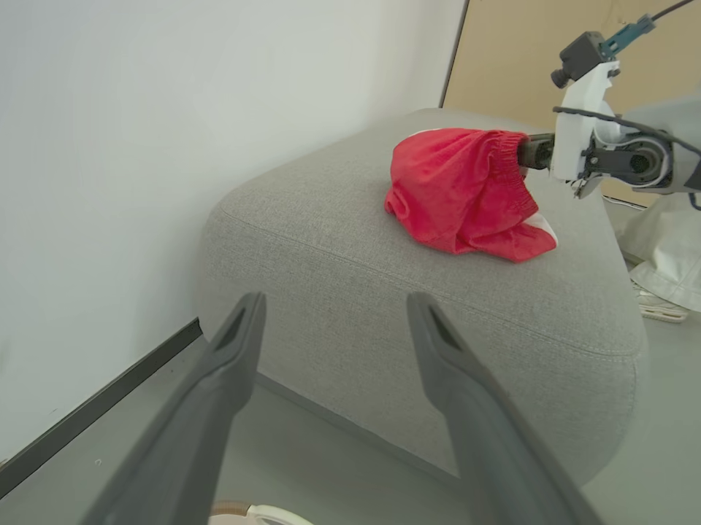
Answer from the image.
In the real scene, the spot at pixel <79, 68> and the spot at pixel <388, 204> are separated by 35.4 cm, point to point.
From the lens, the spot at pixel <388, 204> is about 42.1 cm away.
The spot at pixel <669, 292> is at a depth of 87.9 cm.
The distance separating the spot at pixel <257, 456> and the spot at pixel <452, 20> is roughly 161.8 cm.
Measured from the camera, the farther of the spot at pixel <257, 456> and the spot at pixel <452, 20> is the spot at pixel <452, 20>.
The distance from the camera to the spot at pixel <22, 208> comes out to 34.7 cm.
